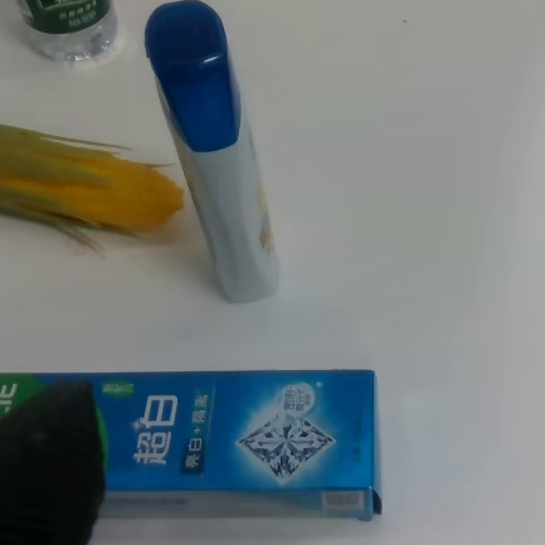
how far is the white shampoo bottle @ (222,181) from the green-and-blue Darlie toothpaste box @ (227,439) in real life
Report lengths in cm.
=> 11.6
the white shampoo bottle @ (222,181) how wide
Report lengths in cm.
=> 3.2
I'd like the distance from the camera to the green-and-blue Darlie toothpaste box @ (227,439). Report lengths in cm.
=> 34.6
